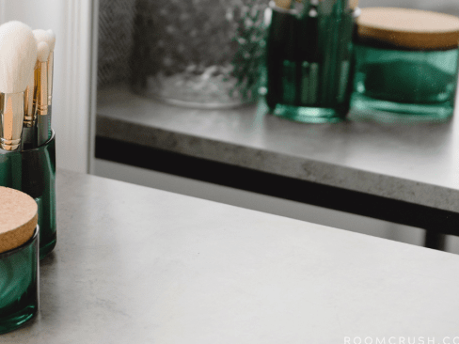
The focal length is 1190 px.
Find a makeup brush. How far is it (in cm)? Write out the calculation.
Location: (11, 78)
Opposite edges: (8, 150), (13, 21)
Size in the image = sqrt((13 - 8)^2 + (150 - 21)^2) = 129 px
Real size: about 9.6 cm
Distance from the camera = focal length * real size / size in the image = 1190 * 9.6 / 129 = 88.6 cm
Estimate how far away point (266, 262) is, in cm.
96.2
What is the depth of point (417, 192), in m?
1.161
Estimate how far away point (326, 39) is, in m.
1.268
